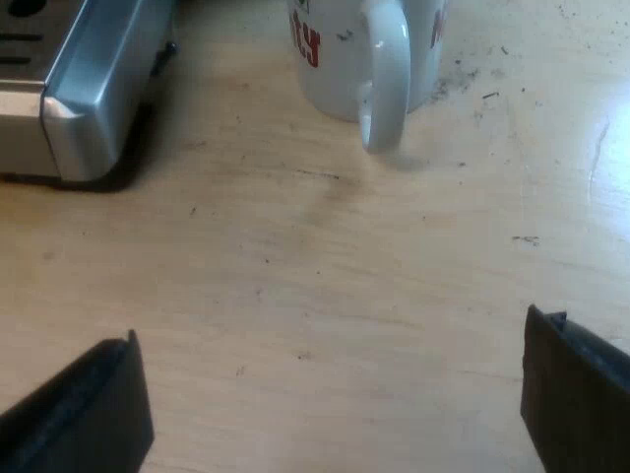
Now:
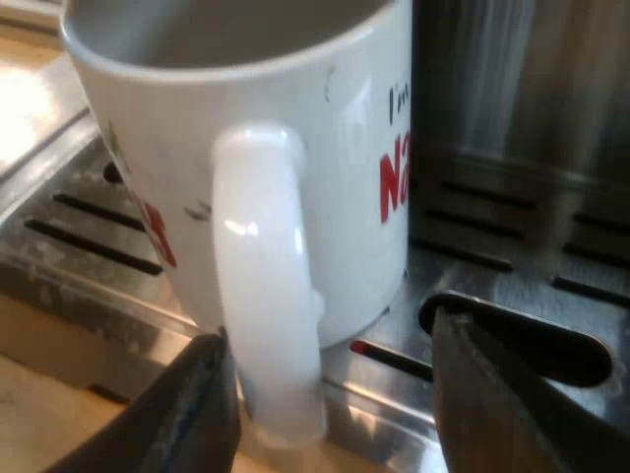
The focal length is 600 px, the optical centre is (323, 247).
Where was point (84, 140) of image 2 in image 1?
out of view
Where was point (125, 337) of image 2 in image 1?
out of view
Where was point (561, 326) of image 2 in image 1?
out of view
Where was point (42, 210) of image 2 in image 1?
out of view
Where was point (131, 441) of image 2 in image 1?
on the gripper
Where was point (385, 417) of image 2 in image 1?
out of view
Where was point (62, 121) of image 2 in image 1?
out of view
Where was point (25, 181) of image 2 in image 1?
out of view
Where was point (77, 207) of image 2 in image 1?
out of view
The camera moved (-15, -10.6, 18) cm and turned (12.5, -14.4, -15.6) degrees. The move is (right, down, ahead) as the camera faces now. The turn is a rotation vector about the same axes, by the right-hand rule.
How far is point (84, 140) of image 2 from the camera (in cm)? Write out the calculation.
Match in image 1: out of view, so can't triangulate
Depth ≈ 27.4 cm
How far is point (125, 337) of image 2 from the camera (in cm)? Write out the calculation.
Match in image 1: out of view, so can't triangulate
Depth ≈ 19.9 cm
